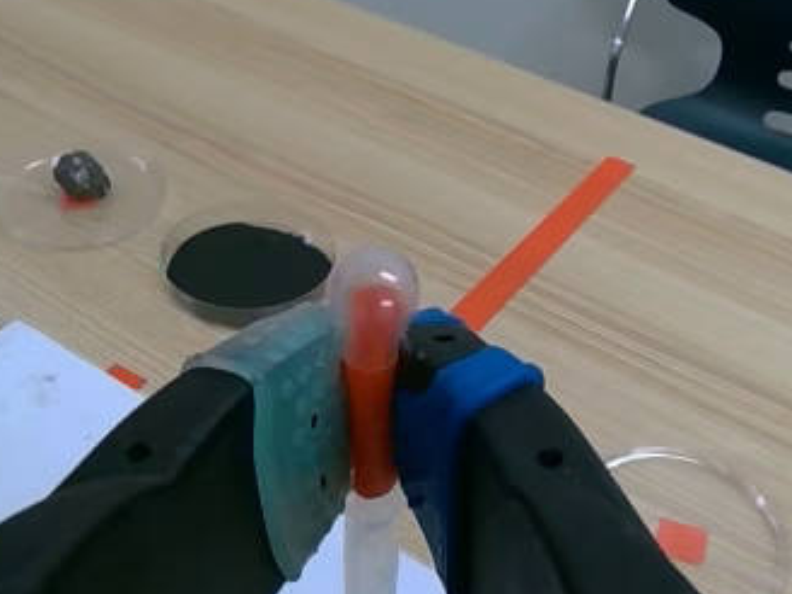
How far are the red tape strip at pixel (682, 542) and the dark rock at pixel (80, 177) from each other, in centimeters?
Looks like 35.9cm.
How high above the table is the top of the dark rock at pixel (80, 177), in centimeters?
It reaches 2.5cm.
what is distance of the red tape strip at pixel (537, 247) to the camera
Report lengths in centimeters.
That's 53.0cm.
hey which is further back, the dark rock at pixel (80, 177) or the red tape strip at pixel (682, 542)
The dark rock, by depth.
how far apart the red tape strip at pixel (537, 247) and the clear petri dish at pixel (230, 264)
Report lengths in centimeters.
Somewhere around 16.7cm.
